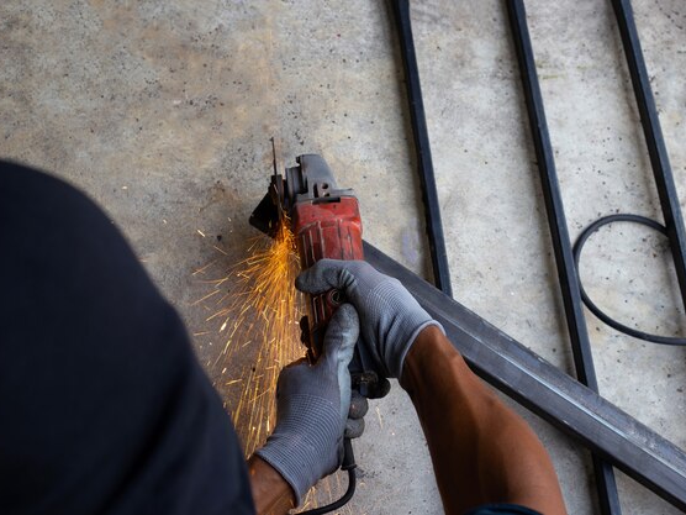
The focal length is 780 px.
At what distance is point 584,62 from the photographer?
281 cm

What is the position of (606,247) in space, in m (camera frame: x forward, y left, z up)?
(2.65, -0.90, 0.03)

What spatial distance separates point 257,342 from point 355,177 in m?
0.65

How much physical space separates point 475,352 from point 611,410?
45cm

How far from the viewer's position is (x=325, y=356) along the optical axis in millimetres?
1845

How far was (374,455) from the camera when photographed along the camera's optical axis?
93.4 inches

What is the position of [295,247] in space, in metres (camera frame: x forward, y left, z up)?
(2.14, 0.13, 0.03)

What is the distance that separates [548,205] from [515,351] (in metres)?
0.56

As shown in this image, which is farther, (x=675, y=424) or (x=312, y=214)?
(x=675, y=424)

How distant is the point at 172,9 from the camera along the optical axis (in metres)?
2.63

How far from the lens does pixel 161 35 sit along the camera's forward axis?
2.60m

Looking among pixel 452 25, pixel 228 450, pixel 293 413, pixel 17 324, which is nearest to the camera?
pixel 17 324

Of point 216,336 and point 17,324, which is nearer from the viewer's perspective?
point 17,324

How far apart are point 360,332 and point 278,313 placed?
0.56 metres

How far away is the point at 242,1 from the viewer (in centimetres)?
267

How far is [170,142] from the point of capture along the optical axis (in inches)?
99.1

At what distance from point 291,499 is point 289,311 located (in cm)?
73

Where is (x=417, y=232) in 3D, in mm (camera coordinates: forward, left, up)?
(2576, -248, 82)

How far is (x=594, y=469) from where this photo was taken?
2.44 meters

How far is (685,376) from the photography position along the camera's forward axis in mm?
2575

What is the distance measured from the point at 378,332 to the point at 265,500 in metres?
0.46

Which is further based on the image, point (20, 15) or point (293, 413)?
point (20, 15)

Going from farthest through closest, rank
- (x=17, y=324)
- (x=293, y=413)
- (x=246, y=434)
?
(x=246, y=434)
(x=293, y=413)
(x=17, y=324)
